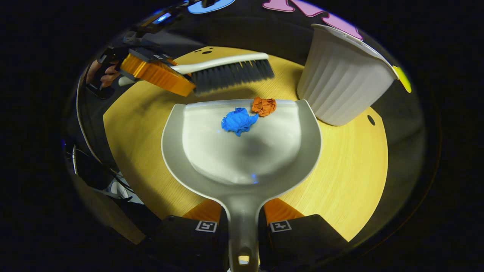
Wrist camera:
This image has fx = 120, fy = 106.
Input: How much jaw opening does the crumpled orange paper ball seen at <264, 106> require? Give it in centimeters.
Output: 4 cm.
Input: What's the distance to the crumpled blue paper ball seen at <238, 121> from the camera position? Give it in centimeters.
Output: 17 cm.
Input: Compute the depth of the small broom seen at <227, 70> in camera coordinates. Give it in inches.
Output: 6 in.
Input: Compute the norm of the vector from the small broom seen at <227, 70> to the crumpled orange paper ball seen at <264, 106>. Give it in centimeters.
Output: 8 cm.
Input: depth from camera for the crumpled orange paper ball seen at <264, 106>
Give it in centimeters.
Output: 17 cm.
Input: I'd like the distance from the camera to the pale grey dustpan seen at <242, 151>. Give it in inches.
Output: 7 in.
